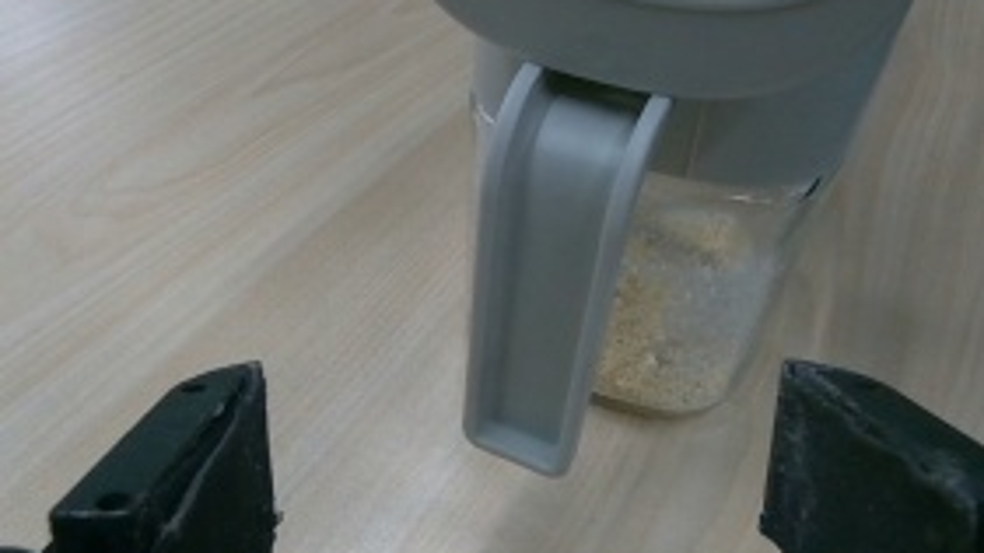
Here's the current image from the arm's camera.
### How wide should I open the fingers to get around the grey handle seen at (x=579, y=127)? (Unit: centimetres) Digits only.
2.1

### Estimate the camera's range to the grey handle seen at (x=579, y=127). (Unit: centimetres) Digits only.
10.9

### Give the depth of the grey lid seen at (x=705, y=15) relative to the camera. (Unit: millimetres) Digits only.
95

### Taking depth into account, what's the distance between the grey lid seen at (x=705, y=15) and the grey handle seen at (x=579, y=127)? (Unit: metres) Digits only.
0.022

